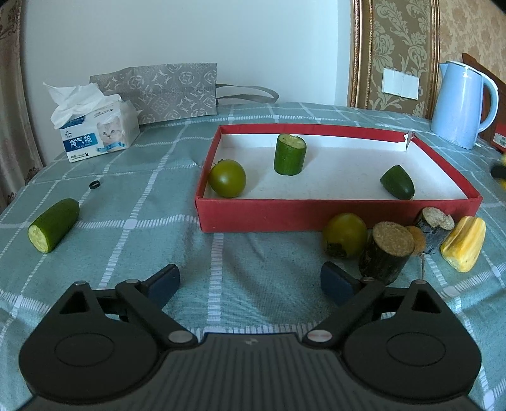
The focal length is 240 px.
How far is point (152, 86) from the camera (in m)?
0.416
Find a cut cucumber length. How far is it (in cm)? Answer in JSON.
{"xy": [50, 227], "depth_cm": 16.4}
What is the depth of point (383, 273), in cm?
13.9
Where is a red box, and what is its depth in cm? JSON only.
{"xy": [237, 214], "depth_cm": 18.0}
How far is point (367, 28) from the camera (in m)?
0.514
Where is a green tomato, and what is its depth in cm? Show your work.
Position in the image: (227, 176)
Edge pixels: (214, 165), (241, 192)
Size in pixels = √((241 − 214)² + (192 − 165)²) = 38 px
Real size ≈ 3.6 cm
Distance from the camera = focal length × real size / size in pixels = 240 × 3.6 / 38 = 22.7 cm
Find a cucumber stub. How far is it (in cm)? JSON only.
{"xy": [290, 147], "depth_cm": 24.5}
